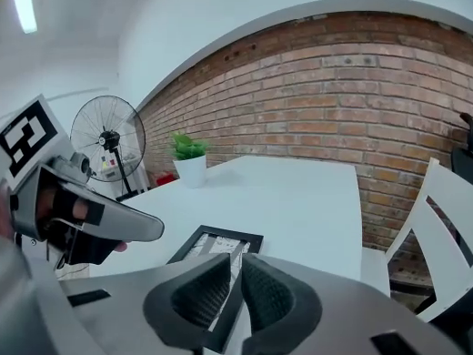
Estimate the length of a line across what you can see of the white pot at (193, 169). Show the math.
True size ≈ 8.2 cm
Opposite edges: (179, 175), (204, 171)
Size in the image = √((204 − 179)² + (175 − 171)²) = 25 px
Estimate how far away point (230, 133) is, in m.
0.88
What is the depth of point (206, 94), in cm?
87.9
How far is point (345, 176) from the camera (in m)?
0.40
